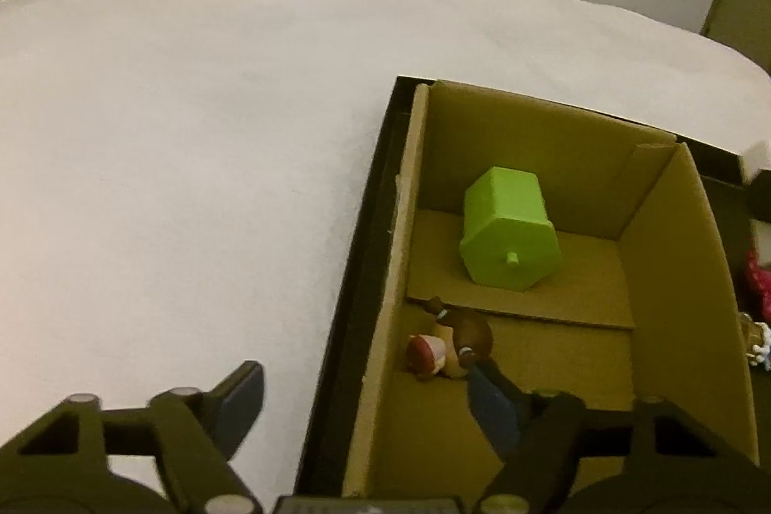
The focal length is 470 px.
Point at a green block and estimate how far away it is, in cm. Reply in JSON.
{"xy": [509, 229], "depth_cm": 21.8}
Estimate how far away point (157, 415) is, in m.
0.09
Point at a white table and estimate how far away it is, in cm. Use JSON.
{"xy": [121, 184], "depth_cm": 30.8}
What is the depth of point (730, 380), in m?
0.14
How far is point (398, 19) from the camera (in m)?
0.46
